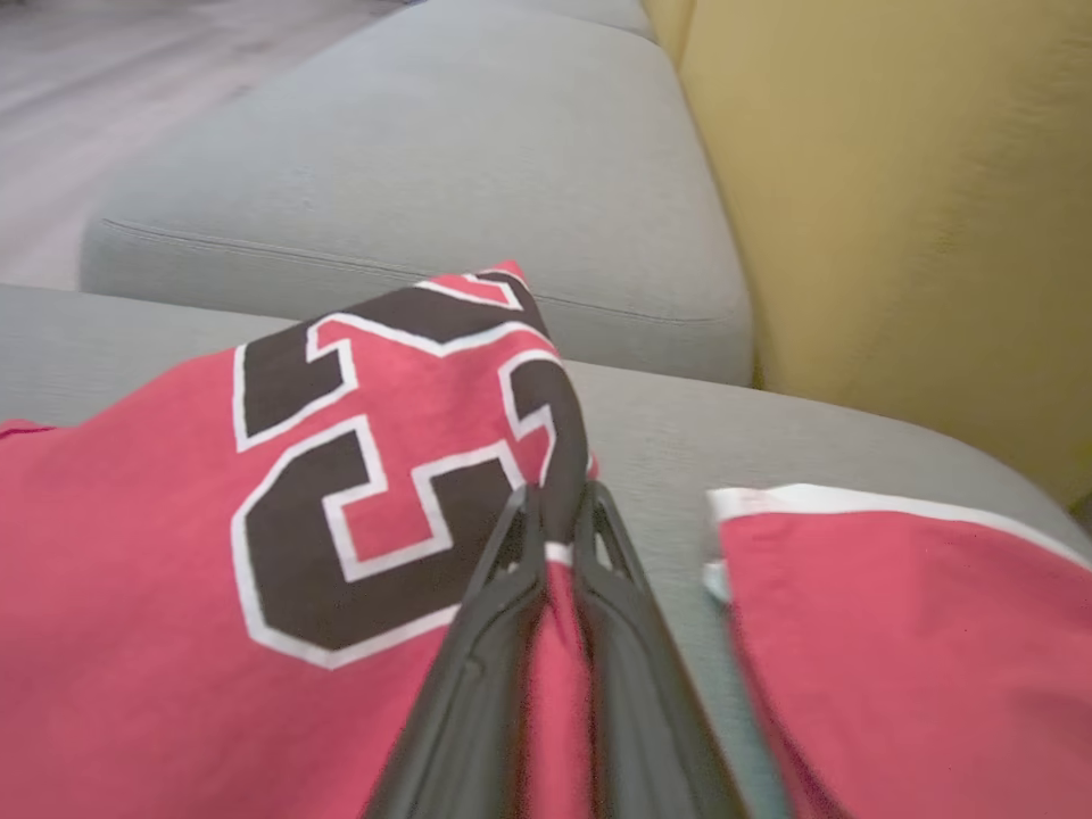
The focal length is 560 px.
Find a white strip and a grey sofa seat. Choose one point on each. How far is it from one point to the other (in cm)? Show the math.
White strip: pixel (802, 498), depth ≈ 19.5 cm
Grey sofa seat: pixel (473, 140), depth ≈ 50.3 cm
Offset across the image ≈ 33.9 cm
Depth offset = 50.3 − 19.5 = 30.8 cm
Total distance = √(offset across the image² + depth offset²) = √(33.9² + 30.8²) = 45.8 cm
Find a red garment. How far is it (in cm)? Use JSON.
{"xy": [968, 692], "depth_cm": 14.2}
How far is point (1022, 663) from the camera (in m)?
0.151
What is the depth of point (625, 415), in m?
0.269
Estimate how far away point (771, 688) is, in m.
0.154
